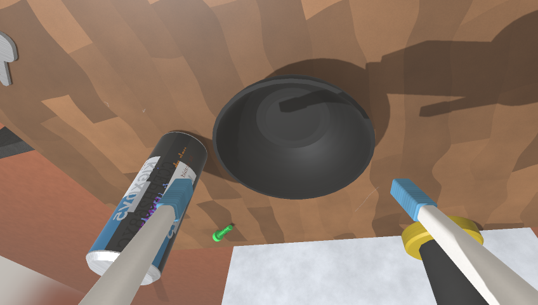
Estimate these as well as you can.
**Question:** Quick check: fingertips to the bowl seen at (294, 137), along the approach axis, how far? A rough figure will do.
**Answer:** The approach-axis offset between the TCP and the bowl seen at (294, 137) is 11 cm.

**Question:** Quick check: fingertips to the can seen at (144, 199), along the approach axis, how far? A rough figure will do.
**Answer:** The approach-axis offset between the TCP and the can seen at (144, 199) is 5 cm.

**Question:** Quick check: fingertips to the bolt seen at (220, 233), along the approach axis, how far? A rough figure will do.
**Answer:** The approach-axis offset between the TCP and the bolt seen at (220, 233) is 19 cm.

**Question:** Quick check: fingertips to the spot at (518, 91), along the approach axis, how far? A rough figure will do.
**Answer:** The approach-axis offset between the TCP and the spot at (518, 91) is 8 cm.

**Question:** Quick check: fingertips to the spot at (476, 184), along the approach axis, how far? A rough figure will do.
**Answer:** The approach-axis offset between the TCP and the spot at (476, 184) is 12 cm.

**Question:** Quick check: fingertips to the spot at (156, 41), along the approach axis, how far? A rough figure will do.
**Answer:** The approach-axis offset between the TCP and the spot at (156, 41) is 9 cm.

